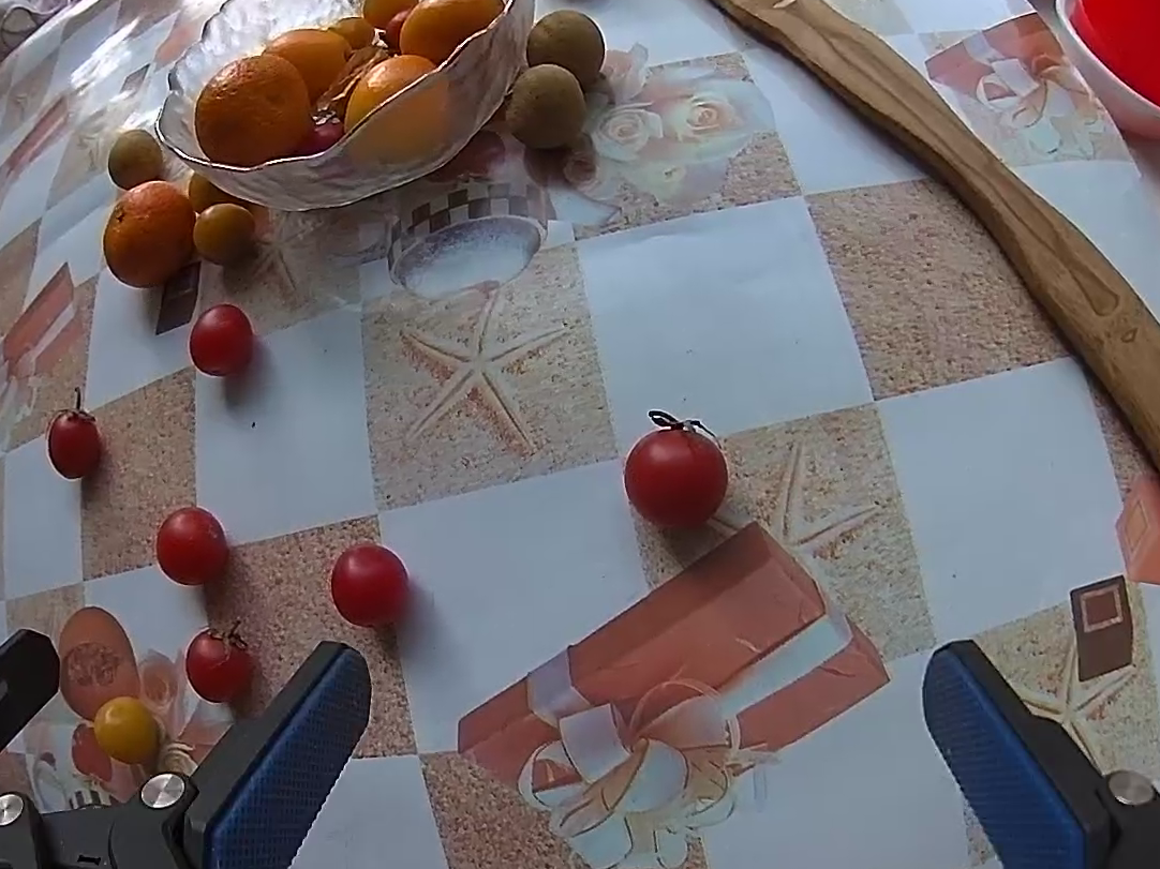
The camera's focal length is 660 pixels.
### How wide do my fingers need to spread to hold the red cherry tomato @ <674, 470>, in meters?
The red cherry tomato @ <674, 470>: about 0.023m.

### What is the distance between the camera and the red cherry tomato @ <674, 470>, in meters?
Somewhere near 0.142m.

